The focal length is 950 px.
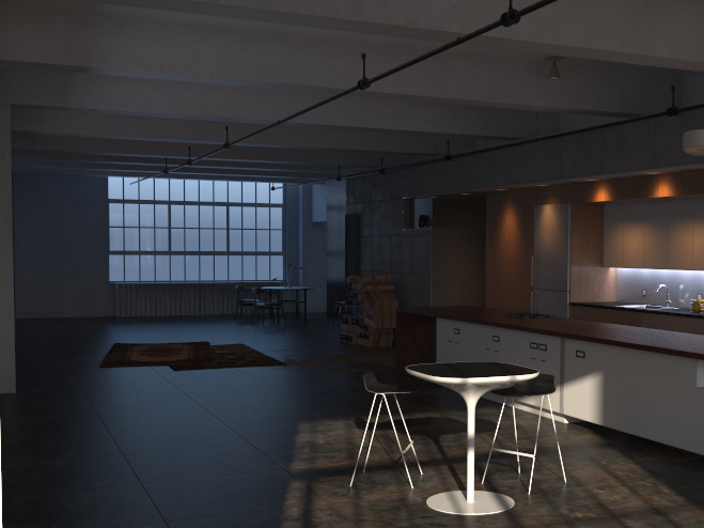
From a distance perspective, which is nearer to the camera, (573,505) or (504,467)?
(573,505)

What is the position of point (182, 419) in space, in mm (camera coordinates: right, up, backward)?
(-1747, -1616, -10010)

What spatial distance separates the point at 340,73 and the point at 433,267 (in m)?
6.76

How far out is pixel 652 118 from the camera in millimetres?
10623

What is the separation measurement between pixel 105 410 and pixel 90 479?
3199 mm

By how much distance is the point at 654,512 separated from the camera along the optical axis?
6.19m

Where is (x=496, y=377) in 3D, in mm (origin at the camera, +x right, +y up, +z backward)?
(947, -748, -6145)

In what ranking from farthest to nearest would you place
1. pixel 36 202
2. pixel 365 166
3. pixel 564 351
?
1. pixel 36 202
2. pixel 365 166
3. pixel 564 351

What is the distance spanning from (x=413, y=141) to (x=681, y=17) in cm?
877

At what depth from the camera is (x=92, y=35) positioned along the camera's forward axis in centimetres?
933

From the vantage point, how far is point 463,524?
19.8ft

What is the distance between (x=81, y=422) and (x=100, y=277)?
1555 centimetres

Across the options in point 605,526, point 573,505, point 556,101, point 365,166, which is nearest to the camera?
point 605,526

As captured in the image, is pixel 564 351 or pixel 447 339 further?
pixel 447 339

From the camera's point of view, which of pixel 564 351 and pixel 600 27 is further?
pixel 564 351

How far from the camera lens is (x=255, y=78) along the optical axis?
32.4 ft

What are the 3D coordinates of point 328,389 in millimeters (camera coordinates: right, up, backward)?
(-291, -1588, -12009)

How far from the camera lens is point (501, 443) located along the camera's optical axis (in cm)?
857

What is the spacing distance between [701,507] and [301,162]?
13.7 meters

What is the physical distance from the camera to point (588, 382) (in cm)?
902

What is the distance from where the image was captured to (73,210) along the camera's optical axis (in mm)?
24718

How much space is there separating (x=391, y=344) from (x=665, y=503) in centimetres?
1098

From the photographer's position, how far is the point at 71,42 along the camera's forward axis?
30.4ft
